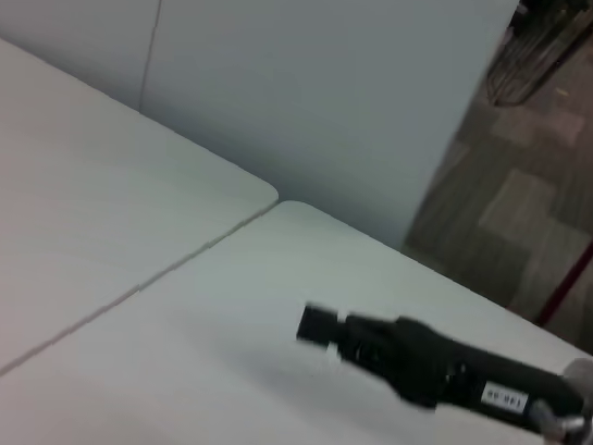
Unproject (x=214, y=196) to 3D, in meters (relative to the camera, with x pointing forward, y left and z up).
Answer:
(0.703, 0.087, 0.028)

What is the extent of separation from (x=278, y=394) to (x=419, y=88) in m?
0.387

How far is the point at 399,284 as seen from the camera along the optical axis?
661 mm

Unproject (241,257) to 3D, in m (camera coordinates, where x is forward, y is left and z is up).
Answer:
(0.620, 0.052, -0.033)

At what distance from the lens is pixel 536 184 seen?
8.876ft

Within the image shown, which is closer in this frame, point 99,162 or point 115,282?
point 115,282

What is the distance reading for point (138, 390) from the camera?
0.448 metres

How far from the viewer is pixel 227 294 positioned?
56.6cm

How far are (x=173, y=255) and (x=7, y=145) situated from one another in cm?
22.5

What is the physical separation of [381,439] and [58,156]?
0.429 metres

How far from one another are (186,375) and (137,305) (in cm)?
8.0

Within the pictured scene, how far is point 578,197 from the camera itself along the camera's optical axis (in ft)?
8.924

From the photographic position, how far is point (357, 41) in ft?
2.368

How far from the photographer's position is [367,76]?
0.733m

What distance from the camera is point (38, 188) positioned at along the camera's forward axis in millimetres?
618

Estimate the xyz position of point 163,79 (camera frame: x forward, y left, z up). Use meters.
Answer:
(0.827, 0.166, 0.179)

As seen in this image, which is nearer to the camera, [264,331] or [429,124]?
[264,331]

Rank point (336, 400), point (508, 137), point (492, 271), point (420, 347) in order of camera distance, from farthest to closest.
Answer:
point (508, 137) → point (492, 271) → point (336, 400) → point (420, 347)

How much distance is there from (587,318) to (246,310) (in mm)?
1669

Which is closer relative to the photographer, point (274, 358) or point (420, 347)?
point (420, 347)

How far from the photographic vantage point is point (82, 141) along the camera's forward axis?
2.357 ft

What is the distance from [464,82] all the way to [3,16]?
2.000 feet

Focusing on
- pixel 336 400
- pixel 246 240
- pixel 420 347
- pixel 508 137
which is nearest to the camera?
pixel 420 347
